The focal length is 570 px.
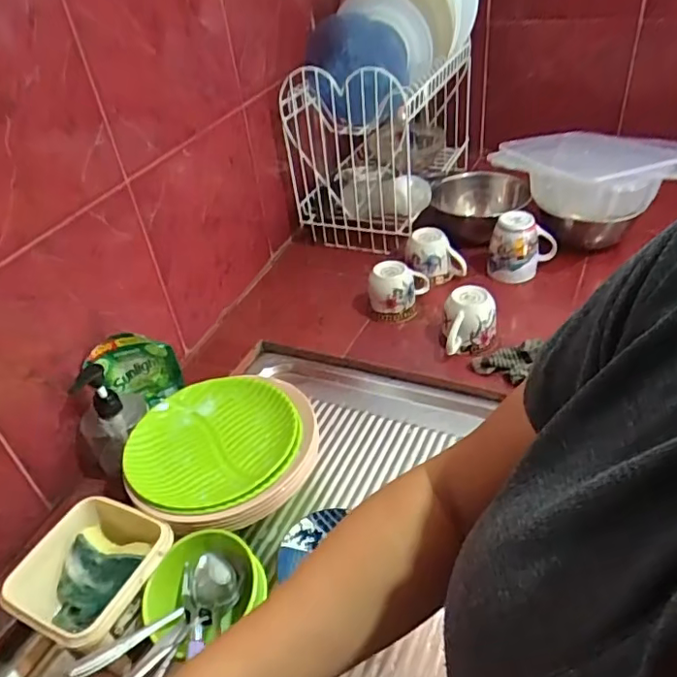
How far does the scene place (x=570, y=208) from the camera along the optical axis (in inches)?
36.35

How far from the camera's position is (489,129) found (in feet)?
4.16

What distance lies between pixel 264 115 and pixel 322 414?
49.7cm

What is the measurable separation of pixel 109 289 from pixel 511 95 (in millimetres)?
947

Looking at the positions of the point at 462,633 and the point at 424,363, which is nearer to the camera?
the point at 462,633

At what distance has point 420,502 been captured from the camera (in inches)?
14.49

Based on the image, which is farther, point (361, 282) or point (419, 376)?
point (361, 282)

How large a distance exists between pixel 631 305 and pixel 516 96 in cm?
113.9

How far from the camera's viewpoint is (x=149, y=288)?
2.547ft

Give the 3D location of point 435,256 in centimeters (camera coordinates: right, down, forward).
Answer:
(16.0, -13.6, 94.9)

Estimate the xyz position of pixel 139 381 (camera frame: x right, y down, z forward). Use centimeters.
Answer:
(-26.0, 5.6, 74.7)

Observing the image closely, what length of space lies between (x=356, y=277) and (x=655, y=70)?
69.2cm

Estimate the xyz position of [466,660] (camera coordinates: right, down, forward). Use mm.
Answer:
(53, 134, 238)

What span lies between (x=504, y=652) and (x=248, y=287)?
837 mm

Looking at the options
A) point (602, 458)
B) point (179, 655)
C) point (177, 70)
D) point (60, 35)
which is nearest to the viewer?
point (602, 458)

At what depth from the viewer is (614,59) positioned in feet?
4.20

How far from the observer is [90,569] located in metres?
0.58

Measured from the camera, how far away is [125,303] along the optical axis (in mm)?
736

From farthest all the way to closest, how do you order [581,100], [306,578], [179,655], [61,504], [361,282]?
[581,100]
[361,282]
[61,504]
[179,655]
[306,578]

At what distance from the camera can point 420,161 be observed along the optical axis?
119.4 cm

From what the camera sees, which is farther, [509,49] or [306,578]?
[509,49]

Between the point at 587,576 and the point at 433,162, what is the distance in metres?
1.12

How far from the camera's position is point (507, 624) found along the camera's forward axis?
22.4 centimetres
